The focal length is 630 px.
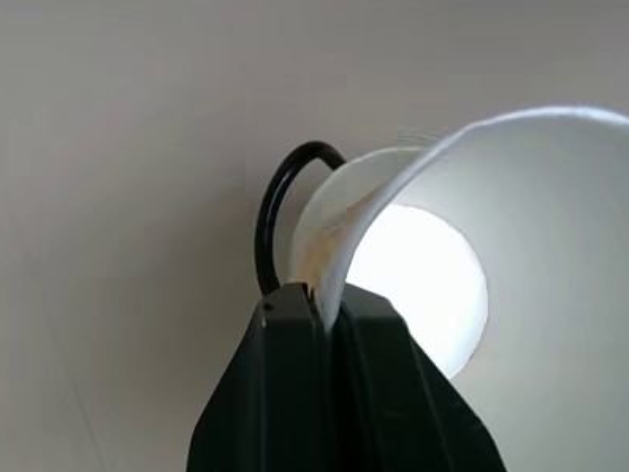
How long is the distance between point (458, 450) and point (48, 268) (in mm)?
355

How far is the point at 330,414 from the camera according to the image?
65 millimetres

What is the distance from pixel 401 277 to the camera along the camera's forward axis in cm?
16.9

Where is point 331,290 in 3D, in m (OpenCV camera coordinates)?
(0.002, 0.007, 0.081)

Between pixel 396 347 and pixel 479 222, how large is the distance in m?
0.092

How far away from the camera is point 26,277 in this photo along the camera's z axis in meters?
0.375

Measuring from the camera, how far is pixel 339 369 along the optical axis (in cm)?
7.3

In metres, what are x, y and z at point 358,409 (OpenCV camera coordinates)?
(0.005, 0.018, 0.065)

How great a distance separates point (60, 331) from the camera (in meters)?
0.361

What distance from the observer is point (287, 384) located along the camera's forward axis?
66 millimetres

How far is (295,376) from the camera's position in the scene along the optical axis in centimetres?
6.7

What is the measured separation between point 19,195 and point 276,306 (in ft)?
1.176

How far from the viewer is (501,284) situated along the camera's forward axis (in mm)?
162

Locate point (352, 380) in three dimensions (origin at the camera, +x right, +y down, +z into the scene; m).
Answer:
(0.004, 0.016, 0.069)

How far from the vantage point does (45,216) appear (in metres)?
0.377
